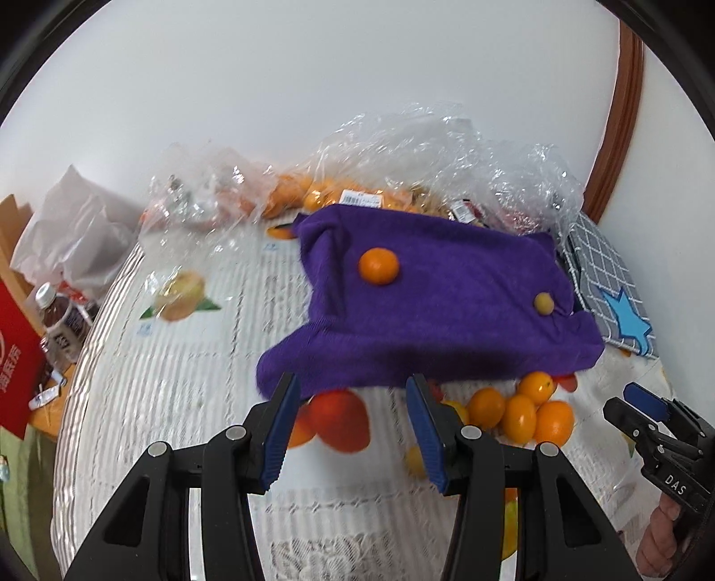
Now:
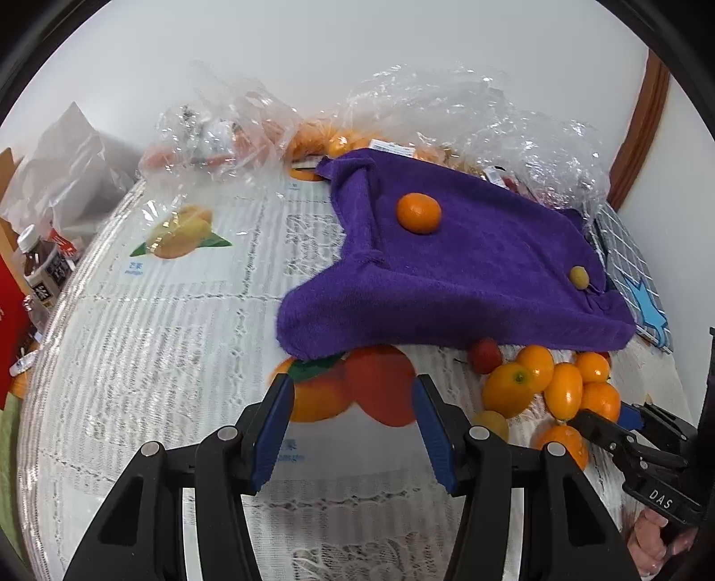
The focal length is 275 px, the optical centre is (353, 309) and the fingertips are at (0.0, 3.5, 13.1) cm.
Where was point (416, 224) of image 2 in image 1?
[375, 277]
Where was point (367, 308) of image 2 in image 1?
[324, 362]
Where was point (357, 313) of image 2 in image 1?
[316, 366]
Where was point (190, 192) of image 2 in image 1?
[185, 257]
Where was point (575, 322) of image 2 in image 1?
[533, 351]
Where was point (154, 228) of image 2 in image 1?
[158, 295]
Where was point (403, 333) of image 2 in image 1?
[357, 379]
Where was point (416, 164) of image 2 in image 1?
[382, 213]
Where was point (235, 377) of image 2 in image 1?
[229, 417]
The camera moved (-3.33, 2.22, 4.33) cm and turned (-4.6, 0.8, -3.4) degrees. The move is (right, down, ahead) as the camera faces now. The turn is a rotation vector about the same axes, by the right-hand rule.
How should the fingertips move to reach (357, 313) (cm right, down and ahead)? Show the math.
In image 1: (316, 366)
Lens distortion: small
Without the rotation = (316, 366) rotated by (4.6, -0.8, 3.4) degrees = (310, 341)
Shift in x = 310 - 357 = -47 px
Pixels from centre = 310 - 353 = -43 px
Depth = (focal length * move right - pixels from centre * move ahead) / shift = (275 * (-3.33) - (-43) * 4.33) / (-47) = (-915.75 - (-186.19)) / (-47) = -729.56 / (-47) = 15.5 cm
Right of the camera = (x - centre x) * depth / focal length = (357 - 353) * 15.5 / 275 = 0.2 cm
Down from the camera = (y - centre y) * depth / focal length = (313 - 309) * 15.5 / 275 = 0.2 cm
From the fingertips = (right, down, depth) - fingertips = (0.2, 0.2, 15.5) - (0.0, 3.5, 13.1) = (0.2, -3.3, 2.4) cm
Would the fingertips close on that exact spot? no
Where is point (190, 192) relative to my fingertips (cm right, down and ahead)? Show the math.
In image 1: (185, 257)
Lens distortion: too large to triangulate
Depth by eye: about 20.4 cm
Right of the camera: about -15.0 cm
Down from the camera: about -10.8 cm
From the fingertips = (right, down, depth) - fingertips = (-15.0, -10.8, 20.4) - (0.0, 3.5, 13.1) = (-15.0, -14.3, 7.3) cm
Would the fingertips close on that exact spot? no
